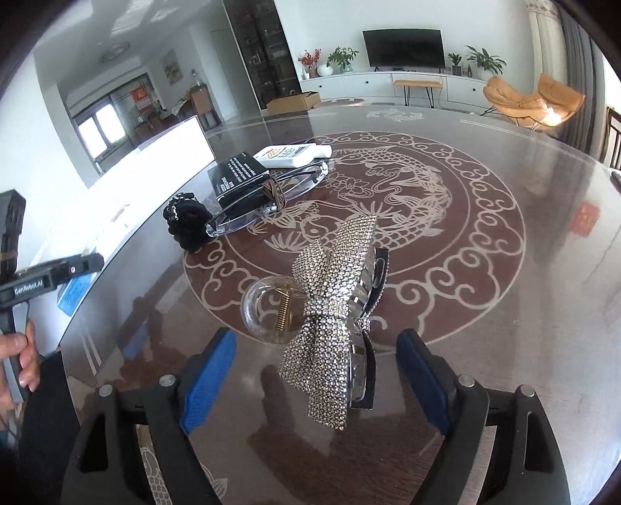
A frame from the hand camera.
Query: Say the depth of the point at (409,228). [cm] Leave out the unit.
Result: 16.7
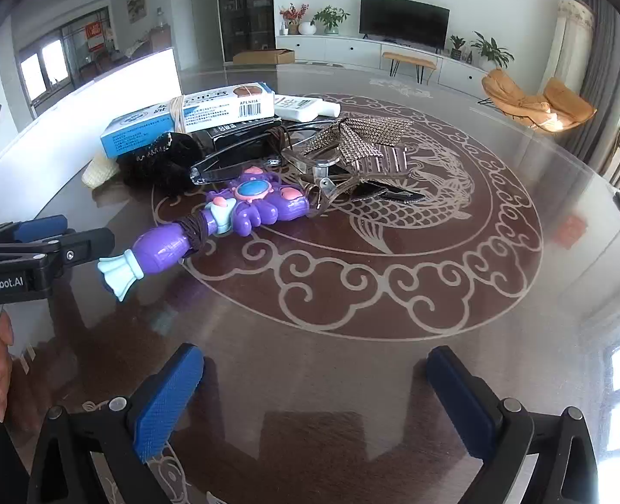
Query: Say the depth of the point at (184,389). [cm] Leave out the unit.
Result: 8.3
